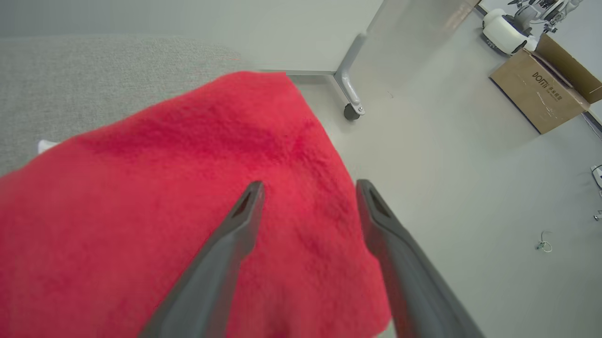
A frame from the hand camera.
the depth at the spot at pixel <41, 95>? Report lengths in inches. 7.0 inches
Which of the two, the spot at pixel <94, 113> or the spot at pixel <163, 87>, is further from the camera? the spot at pixel <163, 87>
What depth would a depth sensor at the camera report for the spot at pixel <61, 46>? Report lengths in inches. 8.4 inches
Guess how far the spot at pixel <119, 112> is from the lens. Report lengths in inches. 7.6 inches
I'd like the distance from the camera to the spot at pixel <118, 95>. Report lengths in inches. 8.0 inches
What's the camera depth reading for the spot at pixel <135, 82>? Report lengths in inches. 8.6 inches
